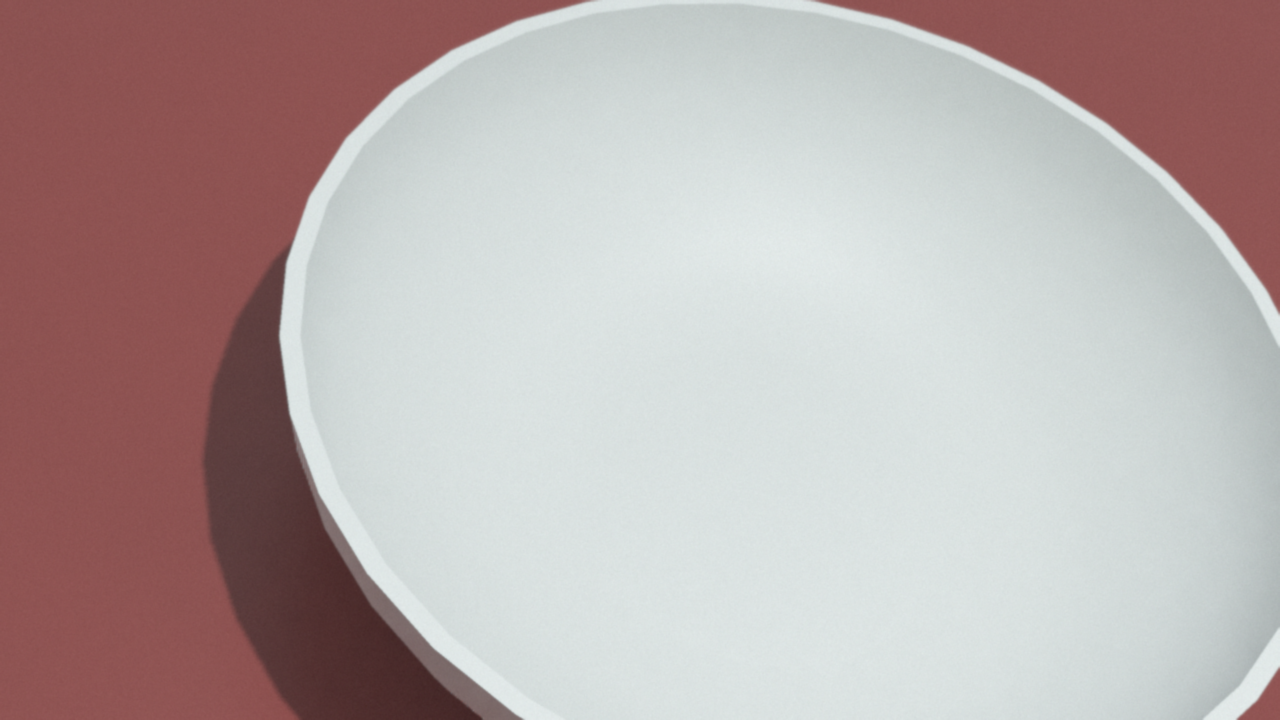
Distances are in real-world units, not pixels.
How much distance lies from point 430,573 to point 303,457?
0.034 metres

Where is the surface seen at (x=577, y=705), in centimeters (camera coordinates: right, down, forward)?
(-0.9, 5.3, 30.9)

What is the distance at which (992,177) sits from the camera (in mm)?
377

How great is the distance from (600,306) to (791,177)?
0.148 feet

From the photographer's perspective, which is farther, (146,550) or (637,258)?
(637,258)

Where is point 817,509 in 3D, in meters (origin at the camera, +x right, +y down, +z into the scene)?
(0.031, 0.026, 0.350)

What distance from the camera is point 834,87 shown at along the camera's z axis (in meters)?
0.378

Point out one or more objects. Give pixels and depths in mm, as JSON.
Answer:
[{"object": "bowl", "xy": [784, 383], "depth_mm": 367}]

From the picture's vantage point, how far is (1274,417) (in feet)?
1.098

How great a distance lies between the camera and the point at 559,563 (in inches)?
13.10

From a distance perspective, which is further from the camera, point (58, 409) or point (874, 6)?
point (874, 6)

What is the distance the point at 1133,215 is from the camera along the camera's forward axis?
363 mm

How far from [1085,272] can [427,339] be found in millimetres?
120

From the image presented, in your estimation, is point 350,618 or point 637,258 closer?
point 350,618

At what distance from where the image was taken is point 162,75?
1.289 ft

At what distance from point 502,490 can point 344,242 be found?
0.161 feet

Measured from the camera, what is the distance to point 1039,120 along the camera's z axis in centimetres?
36.9

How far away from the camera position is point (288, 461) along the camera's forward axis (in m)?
0.341
